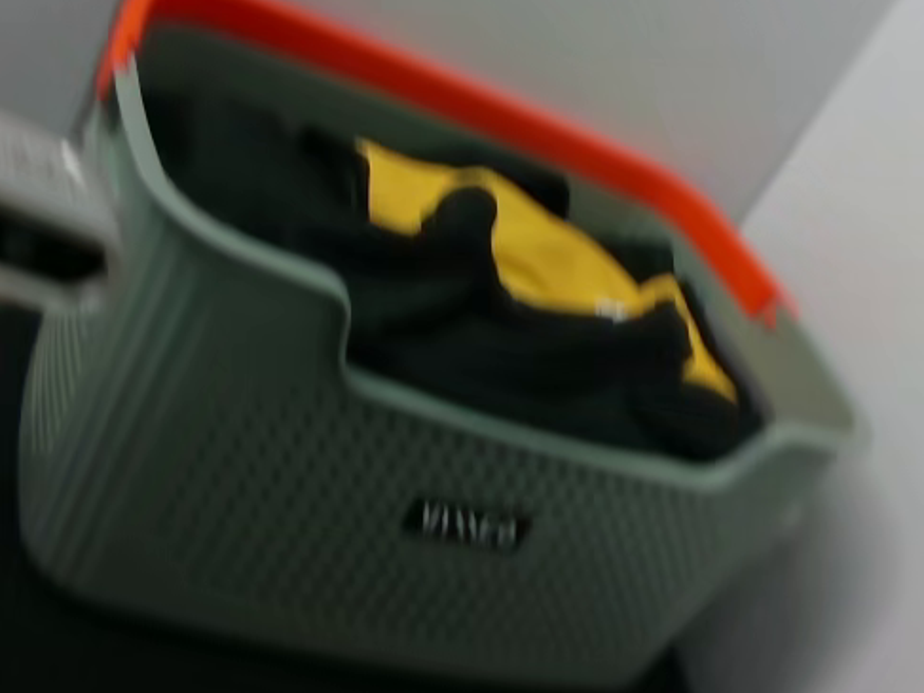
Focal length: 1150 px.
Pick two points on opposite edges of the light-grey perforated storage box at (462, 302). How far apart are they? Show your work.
Real span ≈ 31.4 cm
Edges: (351, 659), (524, 107)
Span in the image = √((524 − 351)² + (659 − 107)²) = 578 px
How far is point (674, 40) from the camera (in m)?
0.664
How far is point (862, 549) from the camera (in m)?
0.598
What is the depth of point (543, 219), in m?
0.624
